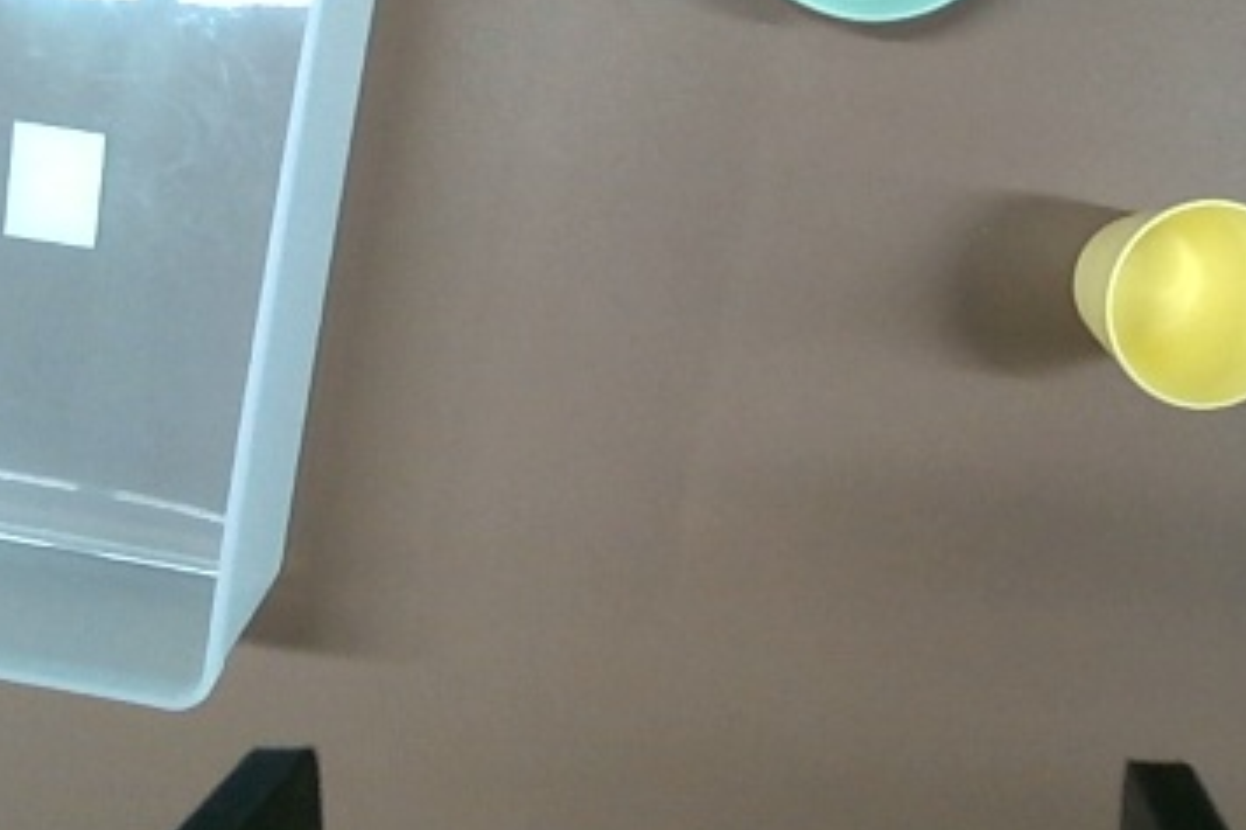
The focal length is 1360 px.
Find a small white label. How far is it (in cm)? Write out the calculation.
Position in the image: (54, 176)
Endpoints: (49, 244), (60, 126)
Size in the image = √((60 − 49)² + (244 − 126)²) = 119 px
Real size ≈ 4.7 cm
Distance from the camera = focal length × real size / size in the image = 1360 × 4.7 / 119 = 53.7 cm
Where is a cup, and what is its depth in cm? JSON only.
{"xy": [1191, 292], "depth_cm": 57.0}
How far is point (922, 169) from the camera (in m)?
0.56
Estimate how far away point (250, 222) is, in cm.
54.4
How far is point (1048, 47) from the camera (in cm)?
56.0
